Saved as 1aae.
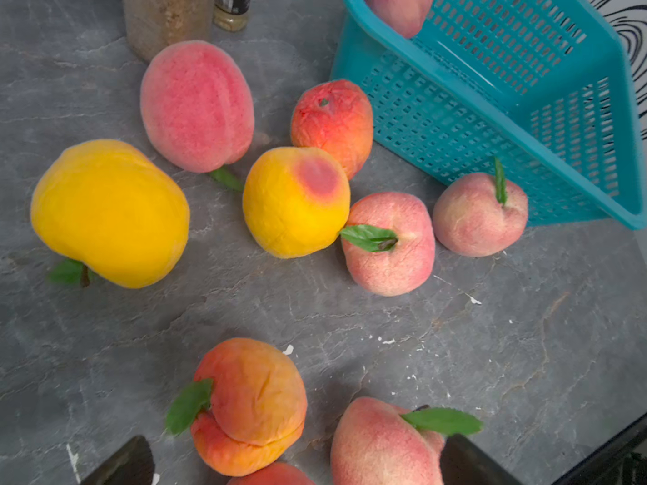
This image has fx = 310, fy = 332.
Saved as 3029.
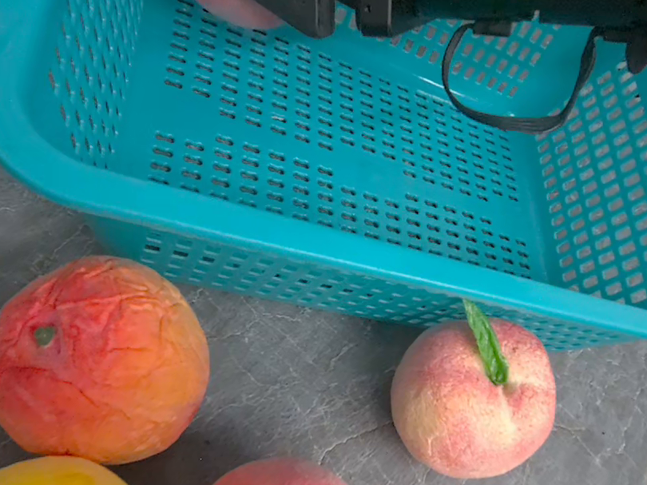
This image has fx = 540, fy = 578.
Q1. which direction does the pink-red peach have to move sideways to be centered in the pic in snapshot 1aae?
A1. Right.

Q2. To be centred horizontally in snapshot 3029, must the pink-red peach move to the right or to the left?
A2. Left.

